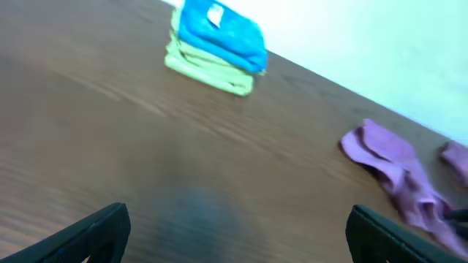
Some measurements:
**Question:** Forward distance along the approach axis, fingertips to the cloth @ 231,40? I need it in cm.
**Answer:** About 32.0 cm.

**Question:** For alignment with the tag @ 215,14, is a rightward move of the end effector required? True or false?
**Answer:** False.

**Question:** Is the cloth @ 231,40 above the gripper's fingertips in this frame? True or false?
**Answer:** True.

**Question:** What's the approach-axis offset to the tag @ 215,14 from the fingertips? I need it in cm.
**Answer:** About 33.2 cm.

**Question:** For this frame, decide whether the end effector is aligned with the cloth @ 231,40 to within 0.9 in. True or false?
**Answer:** False.

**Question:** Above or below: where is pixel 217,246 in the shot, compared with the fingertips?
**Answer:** Below.

